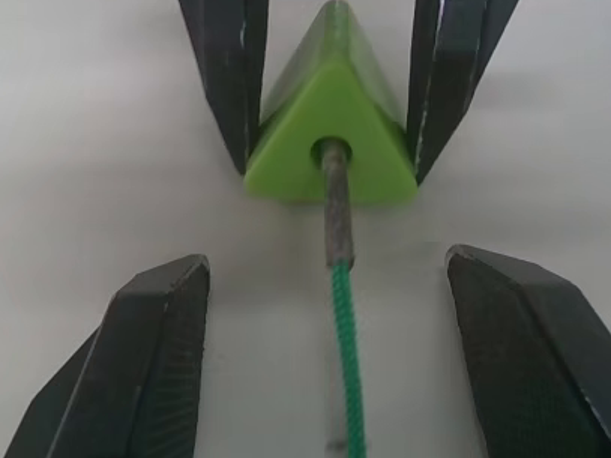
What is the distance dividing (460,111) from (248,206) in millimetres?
42

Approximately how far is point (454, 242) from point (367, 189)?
0.02 m

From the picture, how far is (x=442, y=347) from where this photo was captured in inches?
3.74

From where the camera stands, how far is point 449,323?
0.321 feet

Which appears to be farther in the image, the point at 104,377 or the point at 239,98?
the point at 239,98

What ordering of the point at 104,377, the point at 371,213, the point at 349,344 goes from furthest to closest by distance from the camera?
the point at 371,213
the point at 349,344
the point at 104,377

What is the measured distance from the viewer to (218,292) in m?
0.10

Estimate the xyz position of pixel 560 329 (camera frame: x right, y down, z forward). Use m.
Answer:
(0.028, 0.011, 0.067)

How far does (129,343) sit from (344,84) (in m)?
0.05

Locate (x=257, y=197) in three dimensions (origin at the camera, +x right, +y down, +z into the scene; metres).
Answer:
(-0.009, -0.006, 0.114)

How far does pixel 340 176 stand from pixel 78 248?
0.165ft

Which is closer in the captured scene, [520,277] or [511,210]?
[520,277]

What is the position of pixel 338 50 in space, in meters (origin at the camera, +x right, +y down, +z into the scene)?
(0.005, -0.029, 0.095)

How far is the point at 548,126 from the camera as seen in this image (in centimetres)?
12.7

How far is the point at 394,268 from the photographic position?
0.343 feet

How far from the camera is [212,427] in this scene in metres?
0.09

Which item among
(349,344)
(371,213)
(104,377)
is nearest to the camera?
(104,377)

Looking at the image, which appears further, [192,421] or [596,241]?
[596,241]

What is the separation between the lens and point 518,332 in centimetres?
7.1

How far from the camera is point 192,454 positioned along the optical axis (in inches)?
3.17

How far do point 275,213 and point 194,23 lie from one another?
0.122 ft

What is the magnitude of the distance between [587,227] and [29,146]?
0.379 feet

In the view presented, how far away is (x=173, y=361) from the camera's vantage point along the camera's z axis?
71 mm
